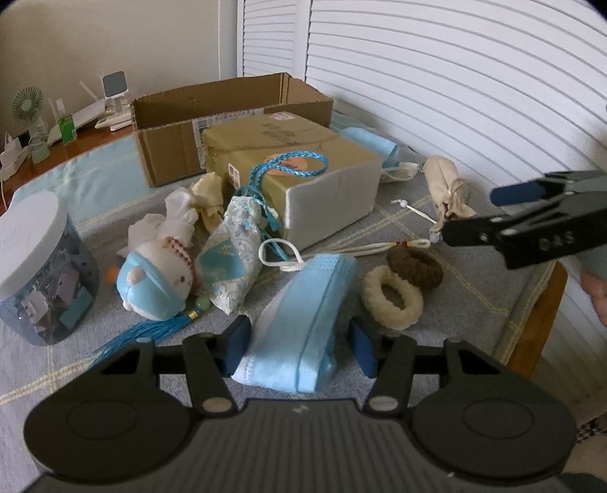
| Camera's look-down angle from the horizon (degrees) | 46 |
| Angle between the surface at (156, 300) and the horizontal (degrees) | 69 |
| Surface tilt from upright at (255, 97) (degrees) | 2 |
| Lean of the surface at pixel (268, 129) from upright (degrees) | 87 |
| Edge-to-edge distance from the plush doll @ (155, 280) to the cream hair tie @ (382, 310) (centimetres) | 10.2 |
